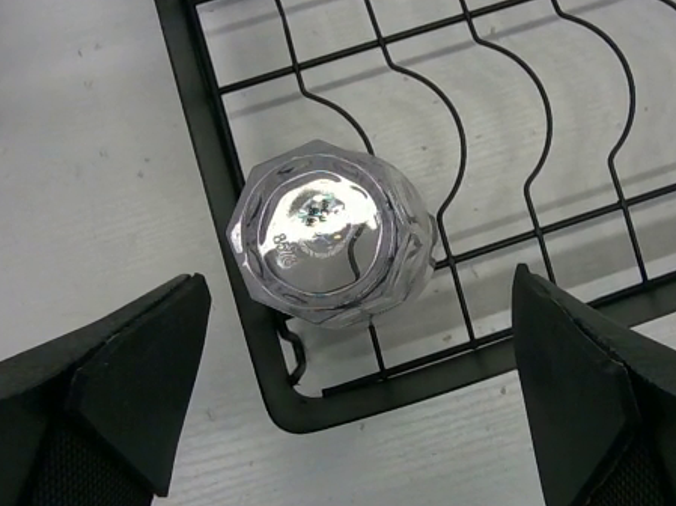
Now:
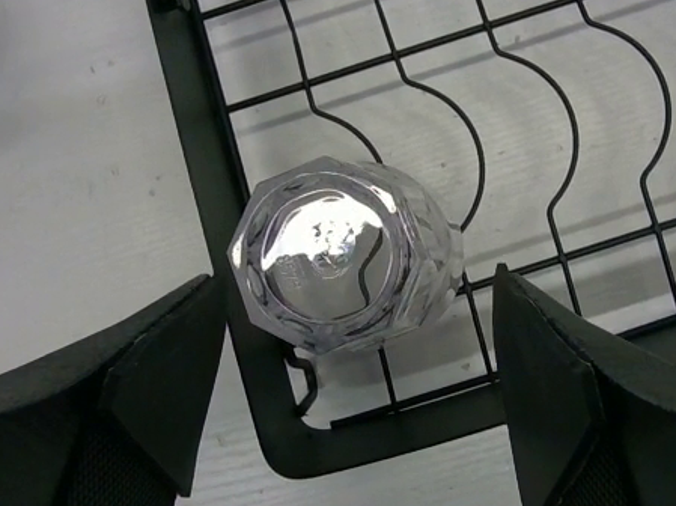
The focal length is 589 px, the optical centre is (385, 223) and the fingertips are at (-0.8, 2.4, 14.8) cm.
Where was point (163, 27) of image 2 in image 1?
[164, 8]
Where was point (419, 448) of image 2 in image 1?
[405, 404]
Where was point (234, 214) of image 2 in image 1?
[229, 194]
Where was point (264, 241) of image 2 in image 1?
[260, 222]
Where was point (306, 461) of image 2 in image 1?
[303, 419]
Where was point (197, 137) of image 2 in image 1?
[197, 118]
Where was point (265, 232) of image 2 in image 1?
[261, 213]
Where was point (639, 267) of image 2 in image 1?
[606, 243]
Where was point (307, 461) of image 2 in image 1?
[305, 419]
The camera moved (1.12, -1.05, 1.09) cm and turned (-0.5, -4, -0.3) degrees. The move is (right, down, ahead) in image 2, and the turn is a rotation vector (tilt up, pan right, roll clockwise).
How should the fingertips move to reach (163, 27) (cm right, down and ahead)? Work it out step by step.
In image 1: (164, 8)
Lens distortion: small
Corrected for the turn = (164, 8) rotated by (0.5, 4, 0.3) degrees = (210, 6)
Disparity in x = 210 − 163 = 47 px
Pixels from centre = 210 − 385 = -175 px
Depth = (focal length × move right − pixels from centre × move ahead) ÷ disparity = (589 × 1.12 − (-175) × 1.09) ÷ 47 = (659.68 − (-190.75)) ÷ 47 = 850.43 ÷ 47 = 18.1 cm
Right of the camera = (x − centre x) × depth ÷ focal length = (163 − 385) × 18.1 ÷ 589 = -6.8 cm
Down from the camera = (y − centre y) × depth ÷ focal length = (27 − 223) × 18.1 ÷ 589 = -6.0 cm
Offset = (right, down, depth) − fingertips = (-6.8, -6.0, 18.1) − (-0.8, 2.4, 14.8) = (-6.0, -8.4, 3.3) cm
Would closing now pinch that exact spot? no
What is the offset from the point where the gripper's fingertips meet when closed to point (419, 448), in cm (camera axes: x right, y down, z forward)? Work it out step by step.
In image 1: (405, 404)
Lens distortion: small
Corrected for the turn = (405, 404) rotated by (0.5, 4, 0.3) degrees = (445, 399)
Disparity in y = 399 − 448 = -49 px
Pixels from centre = 399 − 223 = 176 px
Depth = (focal length × move down − pixels from centre × move ahead) ÷ disparity = (589 × (-1.05) − 176 × 1.09) ÷ (-49) = (-618.45 − 191.84) ÷ (-49) = -810.29 ÷ (-49) = 16.5 cm
Right of the camera = (x − centre x) × depth ÷ focal length = (419 − 385) × 16.5 ÷ 589 = 1.0 cm
Down from the camera = (y − centre y) × depth ÷ focal length = (448 − 223) × 16.5 ÷ 589 = 6.3 cm
Offset = (right, down, depth) − fingertips = (1.0, 6.3, 16.5) − (-0.8, 2.4, 14.8) = (1.8, 3.9, 1.7) cm
Would closing now pinch that exact spot? no
